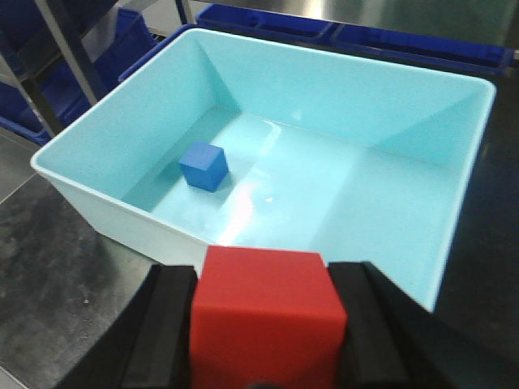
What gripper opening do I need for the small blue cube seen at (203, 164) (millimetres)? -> 46mm
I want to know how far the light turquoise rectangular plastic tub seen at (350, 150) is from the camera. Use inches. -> 17.1in
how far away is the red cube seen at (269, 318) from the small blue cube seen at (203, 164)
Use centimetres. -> 32.4cm
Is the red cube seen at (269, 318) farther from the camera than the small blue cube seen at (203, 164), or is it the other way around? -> the small blue cube
